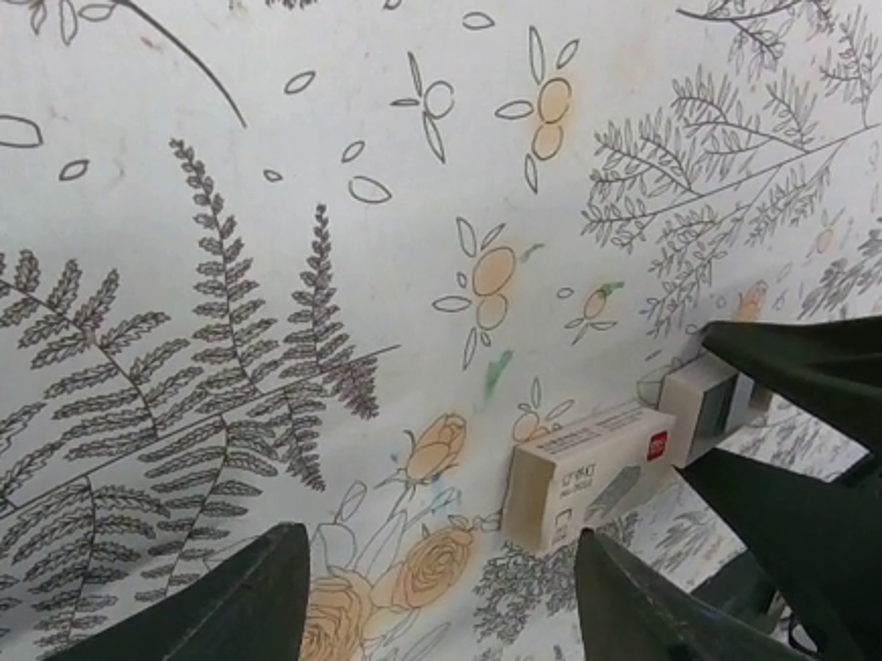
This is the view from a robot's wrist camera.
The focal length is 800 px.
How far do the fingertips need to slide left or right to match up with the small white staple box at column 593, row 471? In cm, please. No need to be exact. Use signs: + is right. +4
